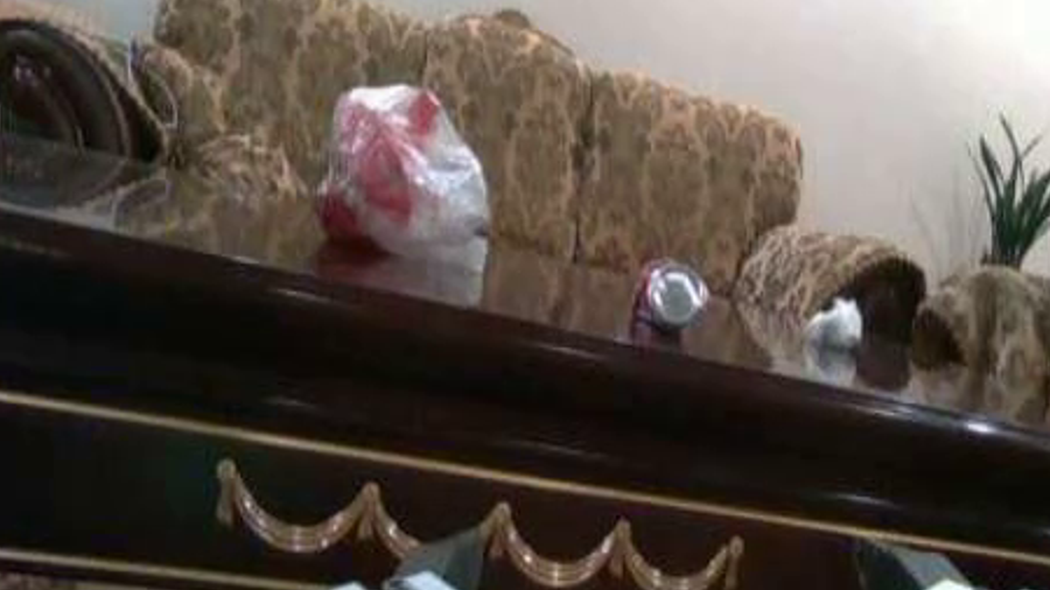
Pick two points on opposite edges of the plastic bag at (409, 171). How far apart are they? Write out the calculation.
True span ~ 15.7 cm
Opposite edges: (327, 171), (481, 171)
Span in pixels = 481 - 327 = 154 px
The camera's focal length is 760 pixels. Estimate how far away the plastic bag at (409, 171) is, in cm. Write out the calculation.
Distance = focal length * true span / span in pixels = 760 * 15.7 / 154 = 77.5 cm
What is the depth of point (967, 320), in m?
1.829
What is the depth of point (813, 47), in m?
2.956
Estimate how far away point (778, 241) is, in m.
2.453
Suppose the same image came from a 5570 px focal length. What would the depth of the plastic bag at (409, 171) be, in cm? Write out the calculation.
Distance = focal length * true span / span in pixels = 5570 * 15.7 / 154 = 567.9 cm
